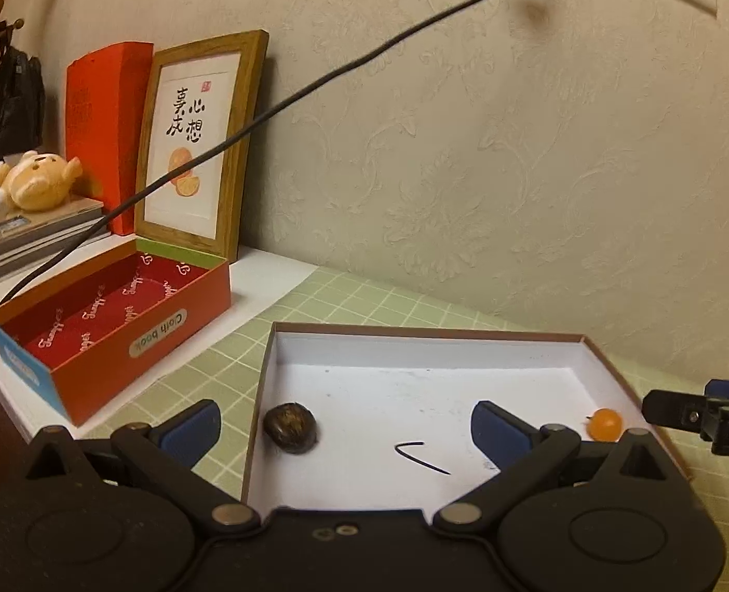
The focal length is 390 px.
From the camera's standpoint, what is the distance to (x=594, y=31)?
305mm

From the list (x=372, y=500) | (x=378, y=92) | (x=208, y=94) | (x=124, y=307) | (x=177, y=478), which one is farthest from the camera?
(x=208, y=94)

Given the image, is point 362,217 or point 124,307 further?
point 362,217

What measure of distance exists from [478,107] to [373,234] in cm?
22.0

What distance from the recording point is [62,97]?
69.6cm

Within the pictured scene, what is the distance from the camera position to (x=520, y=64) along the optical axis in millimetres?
362

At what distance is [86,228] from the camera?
1.807 feet

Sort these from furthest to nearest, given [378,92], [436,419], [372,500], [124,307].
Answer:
[378,92]
[124,307]
[436,419]
[372,500]

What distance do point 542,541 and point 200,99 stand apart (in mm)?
615

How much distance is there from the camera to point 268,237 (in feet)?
1.944

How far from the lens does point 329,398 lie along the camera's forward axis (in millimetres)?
312

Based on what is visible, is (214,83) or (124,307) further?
(214,83)

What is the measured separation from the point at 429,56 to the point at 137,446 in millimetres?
478

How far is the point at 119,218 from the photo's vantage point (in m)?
0.591

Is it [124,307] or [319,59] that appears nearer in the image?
[124,307]

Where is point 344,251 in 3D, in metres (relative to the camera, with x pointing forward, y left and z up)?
(0.548, 0.028, 0.064)

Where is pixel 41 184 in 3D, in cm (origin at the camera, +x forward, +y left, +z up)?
(48.3, 56.5, 20.7)

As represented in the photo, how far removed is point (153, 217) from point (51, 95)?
0.706 meters

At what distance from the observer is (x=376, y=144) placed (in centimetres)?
47.1

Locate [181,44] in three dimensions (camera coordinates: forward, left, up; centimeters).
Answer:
(47.7, 28.8, 41.1)

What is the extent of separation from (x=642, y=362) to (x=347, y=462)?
0.423 metres

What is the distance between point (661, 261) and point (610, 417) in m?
0.231

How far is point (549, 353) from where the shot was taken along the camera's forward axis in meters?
0.368
